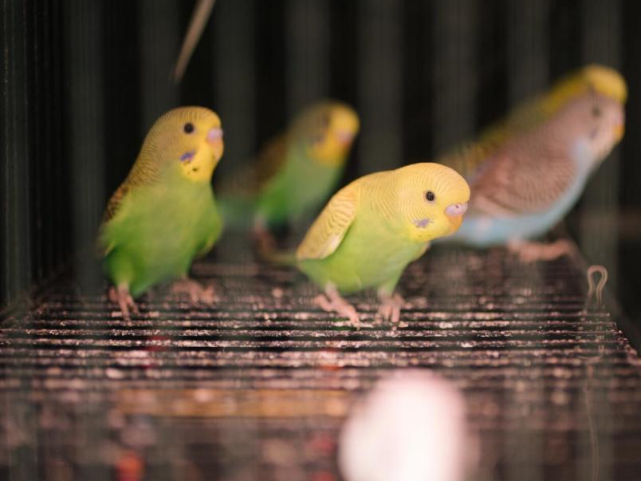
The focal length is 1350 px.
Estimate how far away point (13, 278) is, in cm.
63.7
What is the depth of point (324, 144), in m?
0.791
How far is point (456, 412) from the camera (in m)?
0.544
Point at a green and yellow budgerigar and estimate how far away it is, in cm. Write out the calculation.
Location: (164, 208)
Edge pixels: (127, 318), (198, 108)
Apparent size = √((198 - 127)² + (318 - 108)²) = 222 px
Physical size ≈ 10.5 cm
Distance from the camera = focal length × physical size / apparent size = 1350 × 10.5 / 222 = 63.9 cm
